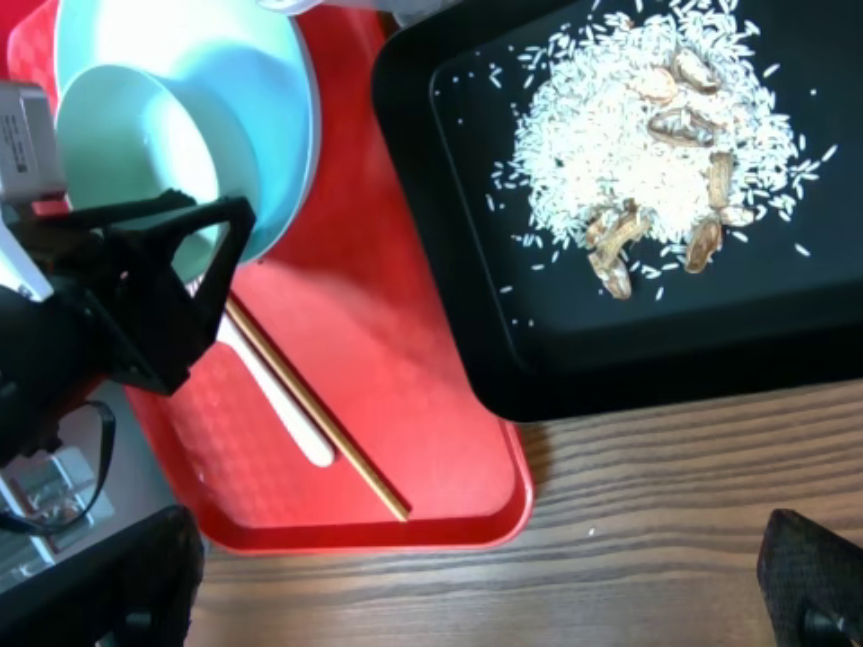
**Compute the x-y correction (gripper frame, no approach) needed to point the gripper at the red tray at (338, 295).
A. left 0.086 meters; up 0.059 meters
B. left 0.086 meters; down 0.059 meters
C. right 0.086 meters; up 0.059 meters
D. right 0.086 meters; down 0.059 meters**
B. left 0.086 meters; down 0.059 meters

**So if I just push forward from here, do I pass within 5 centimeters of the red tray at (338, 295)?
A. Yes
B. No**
B. No

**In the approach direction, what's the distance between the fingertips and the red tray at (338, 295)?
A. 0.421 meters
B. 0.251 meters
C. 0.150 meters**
B. 0.251 meters

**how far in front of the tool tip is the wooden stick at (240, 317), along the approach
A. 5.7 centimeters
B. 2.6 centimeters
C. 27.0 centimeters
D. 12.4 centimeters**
C. 27.0 centimeters

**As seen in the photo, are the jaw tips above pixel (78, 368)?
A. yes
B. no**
B. no

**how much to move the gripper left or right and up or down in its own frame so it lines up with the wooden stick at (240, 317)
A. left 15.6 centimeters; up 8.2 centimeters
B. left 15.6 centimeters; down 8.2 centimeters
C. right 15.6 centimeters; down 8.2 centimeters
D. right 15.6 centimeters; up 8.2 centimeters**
B. left 15.6 centimeters; down 8.2 centimeters

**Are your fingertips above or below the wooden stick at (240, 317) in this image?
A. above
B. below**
B. below

